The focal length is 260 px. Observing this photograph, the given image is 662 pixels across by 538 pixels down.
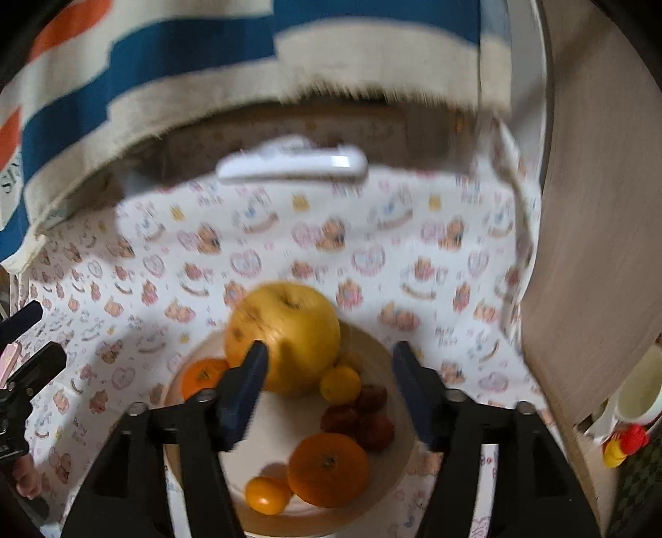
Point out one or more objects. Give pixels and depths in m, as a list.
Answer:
- small yellow fruit (340, 383): 0.161 m
- bowl (387, 470): 0.129 m
- big yellow apple (289, 331): 0.156 m

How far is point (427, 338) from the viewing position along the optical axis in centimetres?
26.3

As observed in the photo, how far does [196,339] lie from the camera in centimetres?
24.3

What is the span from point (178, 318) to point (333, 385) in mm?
219

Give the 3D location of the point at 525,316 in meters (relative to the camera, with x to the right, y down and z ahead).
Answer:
(0.237, 0.046, 0.240)

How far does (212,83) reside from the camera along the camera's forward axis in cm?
16.7

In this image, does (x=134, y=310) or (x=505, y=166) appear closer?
(x=505, y=166)

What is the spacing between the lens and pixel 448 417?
0.218ft

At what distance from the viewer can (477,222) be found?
0.788 ft

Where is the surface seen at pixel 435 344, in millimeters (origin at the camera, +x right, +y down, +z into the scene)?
(118, 74, 264)

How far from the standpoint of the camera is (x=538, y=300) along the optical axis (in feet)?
0.718

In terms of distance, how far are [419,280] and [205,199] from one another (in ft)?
0.782

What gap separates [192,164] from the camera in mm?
287

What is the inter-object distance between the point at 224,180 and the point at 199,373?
0.563ft

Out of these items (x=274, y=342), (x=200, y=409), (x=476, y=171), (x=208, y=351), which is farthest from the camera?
(x=476, y=171)

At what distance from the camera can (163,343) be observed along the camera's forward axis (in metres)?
0.235

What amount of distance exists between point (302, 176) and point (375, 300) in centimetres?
15.3

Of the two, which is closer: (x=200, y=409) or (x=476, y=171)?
(x=200, y=409)
